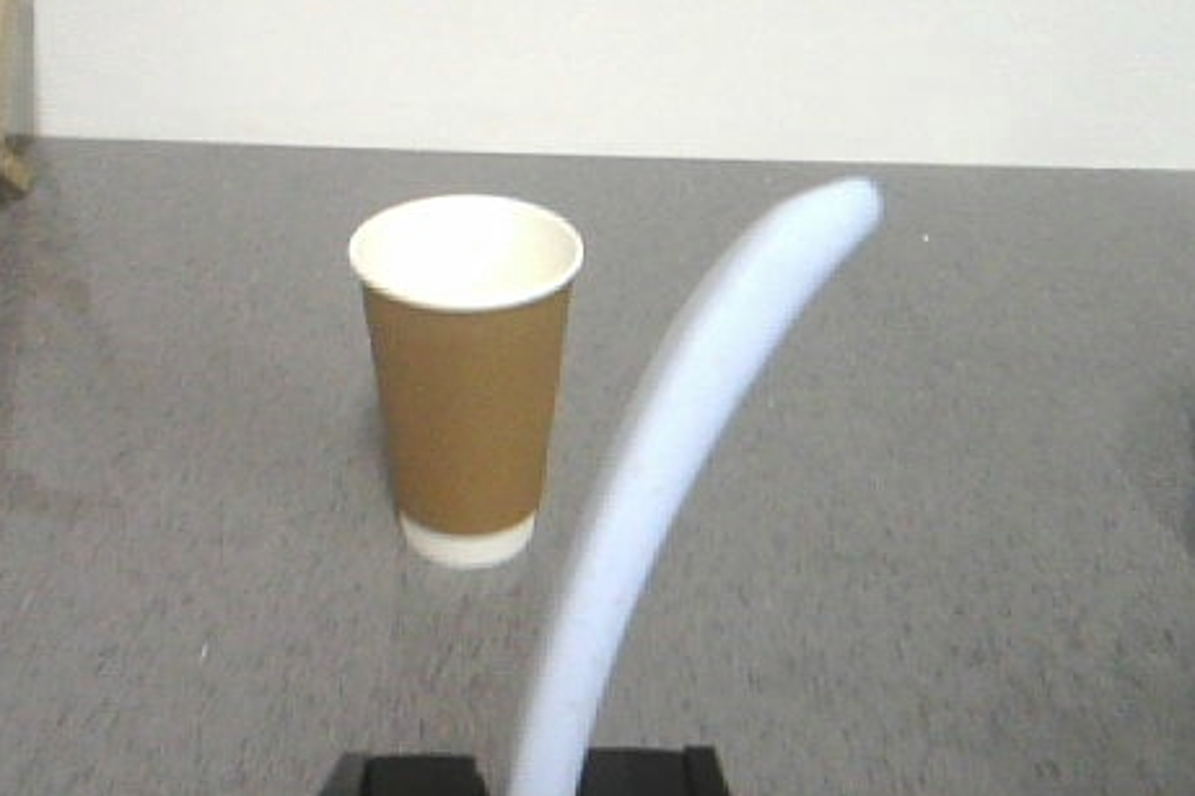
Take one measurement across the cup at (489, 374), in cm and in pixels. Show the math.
Actual size ~ 14.7 cm
Opposite edges: (455, 195), (523, 547)
Size in pixels = sqrt((523 - 455)**2 + (547 - 195)**2) = 359 px
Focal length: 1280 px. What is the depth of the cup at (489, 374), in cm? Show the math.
Distance from the camera = focal length * actual size / size in pixels = 1280 * 14.7 / 359 = 52.4 cm
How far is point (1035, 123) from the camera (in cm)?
88.6
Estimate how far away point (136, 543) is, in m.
0.55
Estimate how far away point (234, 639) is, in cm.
50.2
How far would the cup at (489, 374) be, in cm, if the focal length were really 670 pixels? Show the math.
Distance from the camera = focal length * actual size / size in pixels = 670 * 14.7 / 359 = 27.4 cm
